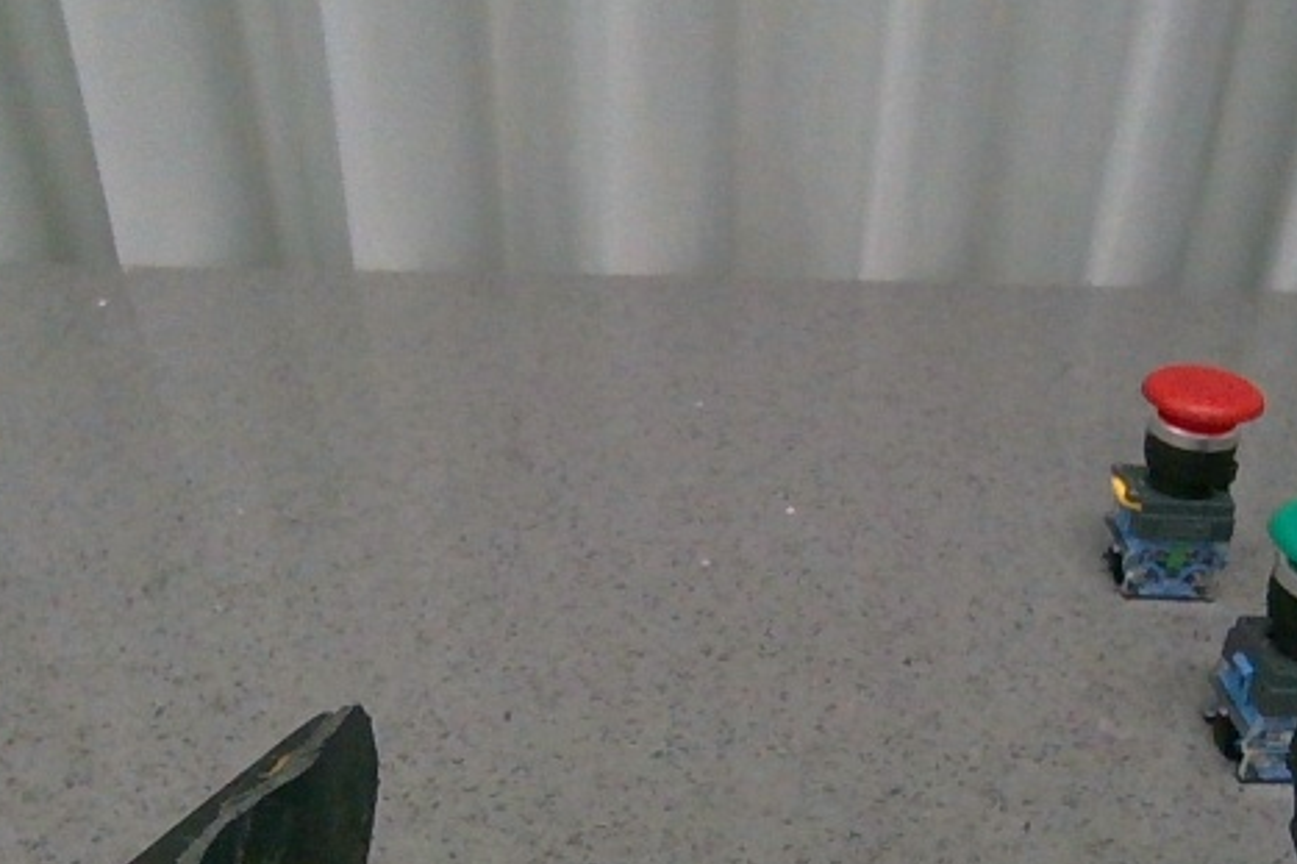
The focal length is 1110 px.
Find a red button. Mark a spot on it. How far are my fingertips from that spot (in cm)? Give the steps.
Where the fingertips would meet: pixel (810, 733), depth ≈ 10.2 cm
Red button: pixel (1198, 398), depth ≈ 35.3 cm
Forward = object depth − fingertip depth = 35.3 − 10.2 = 25.1 cm
Right of the fingertips ≈ 14.6 cm
Down from the fingertips ≈ -5.4 cm
Straight-line distance = √(forward² + right² + down²) = √(25.1² + 14.6² + (-5.4)²) = 29.5 cm
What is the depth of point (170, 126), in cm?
66.4
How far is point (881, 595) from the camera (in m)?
0.389
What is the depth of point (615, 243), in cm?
67.8
